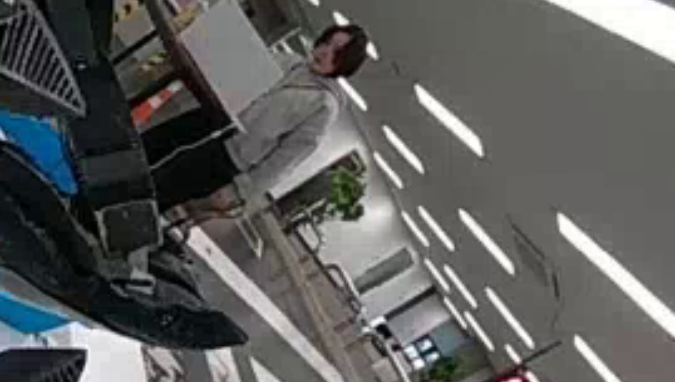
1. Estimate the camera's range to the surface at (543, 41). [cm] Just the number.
378.0
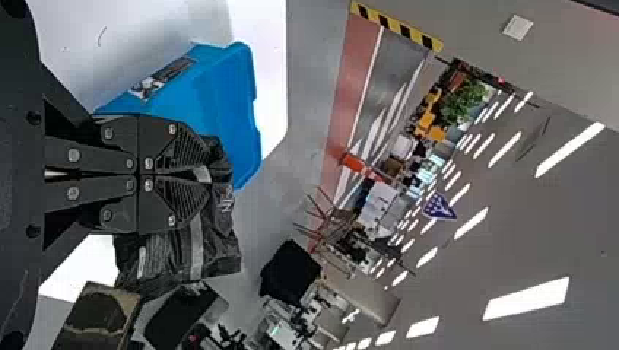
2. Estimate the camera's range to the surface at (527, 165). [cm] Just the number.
478.4
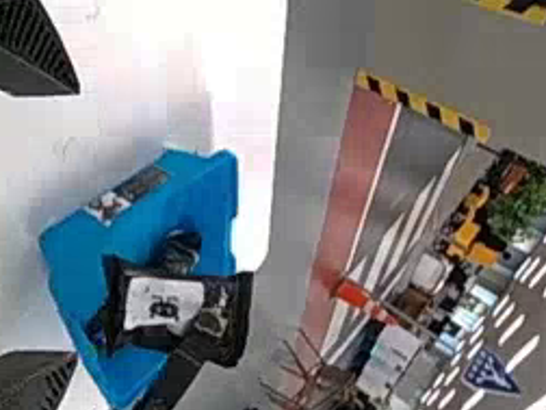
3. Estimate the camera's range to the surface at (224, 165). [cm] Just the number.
51.9
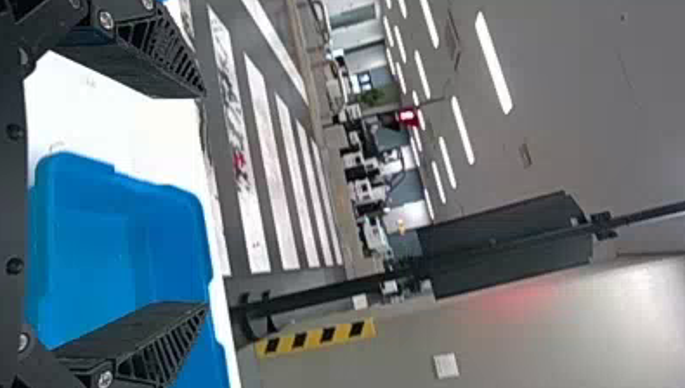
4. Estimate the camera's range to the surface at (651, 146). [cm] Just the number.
235.7
